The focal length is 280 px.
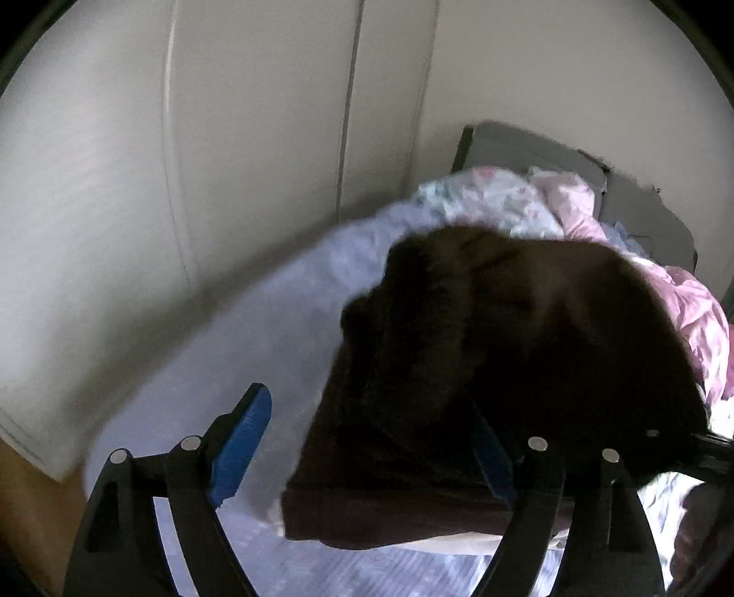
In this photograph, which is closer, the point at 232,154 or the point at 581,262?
the point at 581,262

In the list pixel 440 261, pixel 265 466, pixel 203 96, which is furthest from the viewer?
pixel 203 96

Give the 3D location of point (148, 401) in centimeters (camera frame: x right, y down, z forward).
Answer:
(-27.2, 11.3, 26.7)

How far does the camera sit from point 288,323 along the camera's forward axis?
15.61 inches

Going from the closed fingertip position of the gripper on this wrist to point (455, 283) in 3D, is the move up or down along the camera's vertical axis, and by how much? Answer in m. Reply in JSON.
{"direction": "up", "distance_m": 0.045}

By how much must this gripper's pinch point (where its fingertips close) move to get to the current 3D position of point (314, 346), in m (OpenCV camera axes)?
(-0.065, 0.011, 0.239)

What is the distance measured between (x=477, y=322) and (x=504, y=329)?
0.012 meters

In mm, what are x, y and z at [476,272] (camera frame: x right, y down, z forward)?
(44, -15, 104)

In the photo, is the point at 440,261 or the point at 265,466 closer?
the point at 440,261

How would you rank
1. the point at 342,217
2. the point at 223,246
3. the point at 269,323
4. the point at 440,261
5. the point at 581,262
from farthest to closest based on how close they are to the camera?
the point at 342,217 → the point at 223,246 → the point at 269,323 → the point at 581,262 → the point at 440,261

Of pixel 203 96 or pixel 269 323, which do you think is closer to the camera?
pixel 269 323

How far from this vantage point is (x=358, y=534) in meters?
0.134

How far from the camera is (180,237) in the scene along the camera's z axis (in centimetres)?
69.4

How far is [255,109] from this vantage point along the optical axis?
27.63 inches

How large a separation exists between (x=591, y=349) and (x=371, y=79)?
5.154ft

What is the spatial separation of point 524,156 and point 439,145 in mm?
672

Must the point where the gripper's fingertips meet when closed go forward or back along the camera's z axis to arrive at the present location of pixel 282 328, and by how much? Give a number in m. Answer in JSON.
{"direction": "forward", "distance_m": 0.257}

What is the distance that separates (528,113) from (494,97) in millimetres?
258

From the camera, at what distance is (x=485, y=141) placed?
4.562 ft

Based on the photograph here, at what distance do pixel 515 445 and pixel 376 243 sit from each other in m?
0.548

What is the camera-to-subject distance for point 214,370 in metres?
0.322

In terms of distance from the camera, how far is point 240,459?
0.074 metres

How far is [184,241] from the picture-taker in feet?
2.347

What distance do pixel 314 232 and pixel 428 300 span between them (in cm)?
129.2

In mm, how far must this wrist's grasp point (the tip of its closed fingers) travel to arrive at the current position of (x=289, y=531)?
118

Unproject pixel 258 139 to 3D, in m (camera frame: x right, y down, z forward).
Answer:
(-0.357, -0.585, 0.787)

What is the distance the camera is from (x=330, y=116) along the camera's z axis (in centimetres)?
102.1
